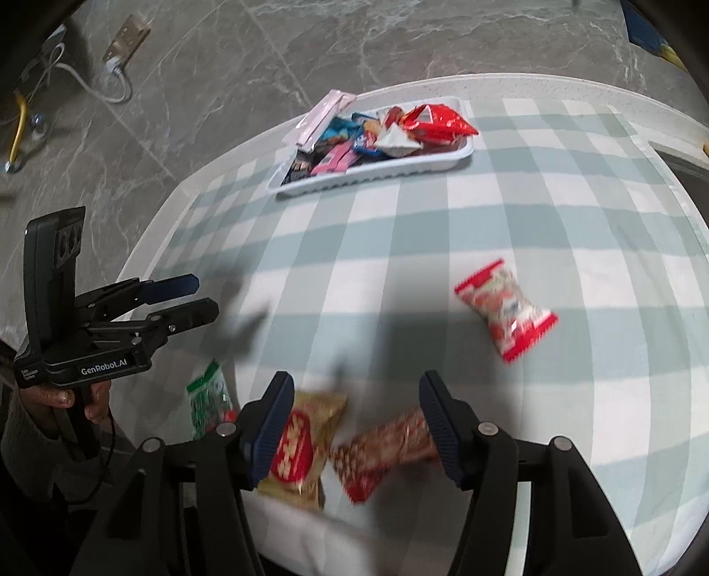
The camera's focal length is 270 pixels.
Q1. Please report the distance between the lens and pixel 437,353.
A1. 17.4 cm

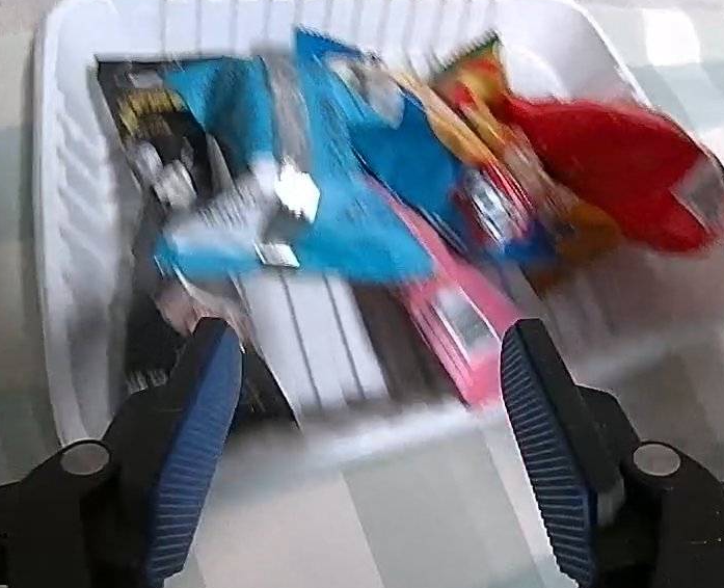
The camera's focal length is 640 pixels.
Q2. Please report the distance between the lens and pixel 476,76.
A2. 26.7 cm

